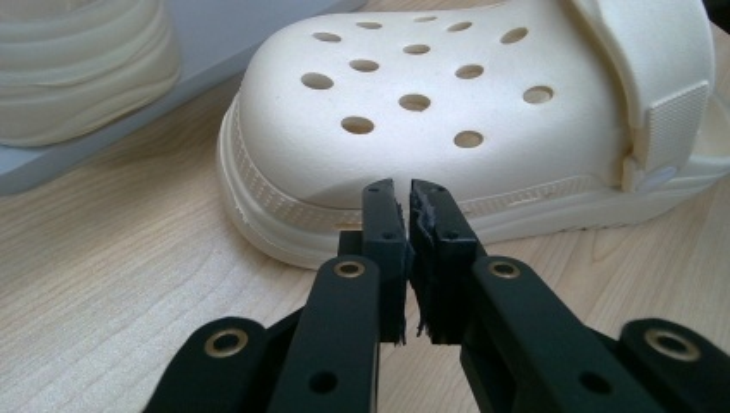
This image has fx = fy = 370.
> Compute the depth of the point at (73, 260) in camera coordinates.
133 millimetres
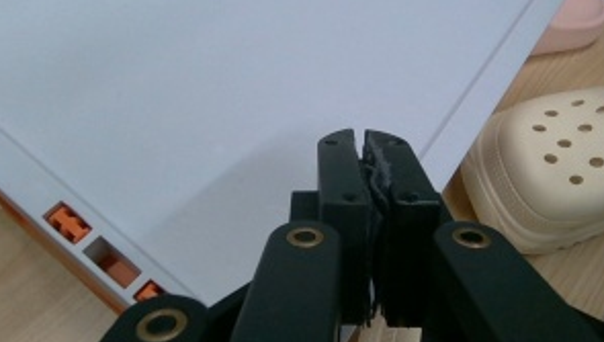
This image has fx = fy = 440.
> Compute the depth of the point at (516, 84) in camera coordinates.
382 millimetres
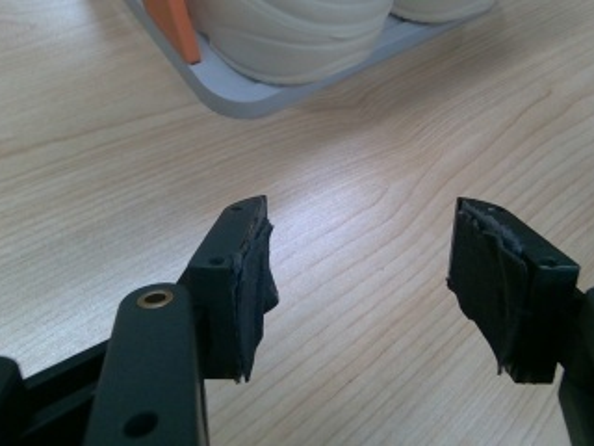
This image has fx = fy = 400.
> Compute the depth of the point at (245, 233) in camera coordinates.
88 millimetres
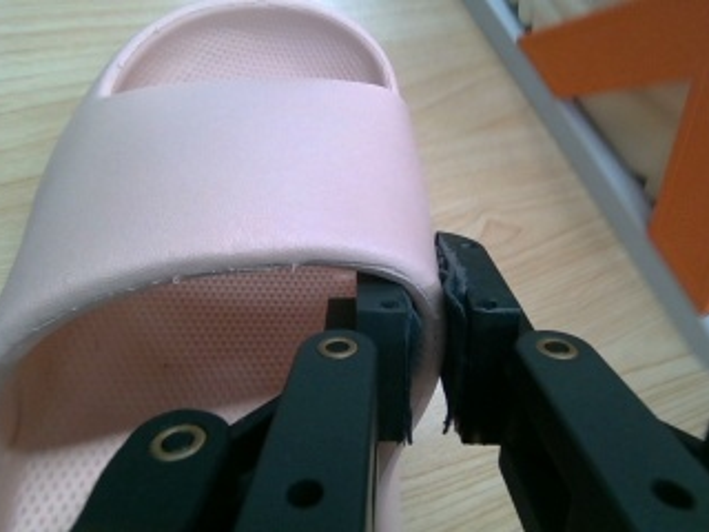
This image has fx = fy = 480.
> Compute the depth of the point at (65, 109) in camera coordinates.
171 millimetres
